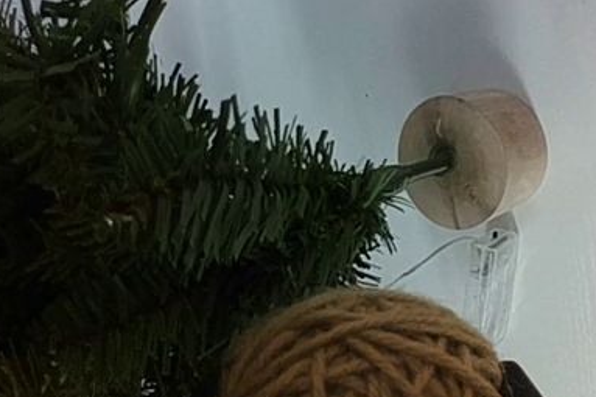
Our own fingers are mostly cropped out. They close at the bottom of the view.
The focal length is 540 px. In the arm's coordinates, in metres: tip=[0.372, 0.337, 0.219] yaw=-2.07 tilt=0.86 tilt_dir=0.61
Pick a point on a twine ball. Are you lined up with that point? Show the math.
Twine ball: at (364, 379)
Spot straight below the gripper: (363, 395)
Error right in the picture ≈ 0.015 m
Error up in the picture ≈ 0.018 m
Picture right, in the arm's axes = (cos(yaw), sin(yaw)) = (cos(-2.07), sin(-2.07)) = (-0.479, -0.878)
Picture up, in the arm's axes = (-sin(yaw), cos(yaw)) = (0.878, -0.479)
Move = error right * picture right + error up * picture up = 0.015 * (-0.479, -0.878) + 0.018 * (0.878, -0.479) = (0.009, -0.022) m
Target = tip + move = (0.372, 0.337) + (0.009, -0.022) = (0.381, 0.315) m
Length of the move = sqrt(0.009^2 + (-0.022)^2) = 0.024 m
Lined up (within 0.02 m)? 0.024 >= 0.02, so no
